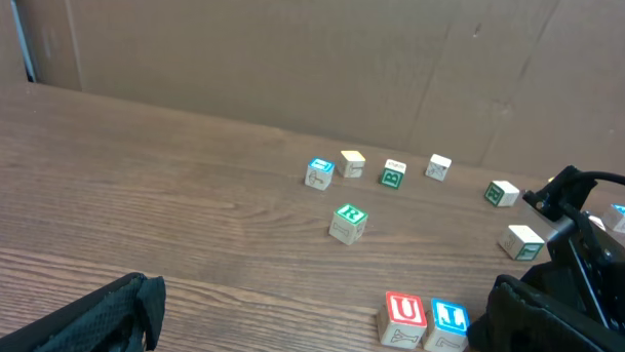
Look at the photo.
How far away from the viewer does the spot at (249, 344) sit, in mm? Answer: 255 millimetres
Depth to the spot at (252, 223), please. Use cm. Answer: 37.7 centimetres
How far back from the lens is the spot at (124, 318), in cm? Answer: 8.2 centimetres
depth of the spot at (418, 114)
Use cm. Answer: 59.1 centimetres
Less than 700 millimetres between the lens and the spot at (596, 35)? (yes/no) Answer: yes
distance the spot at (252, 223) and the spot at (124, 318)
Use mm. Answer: 296 millimetres
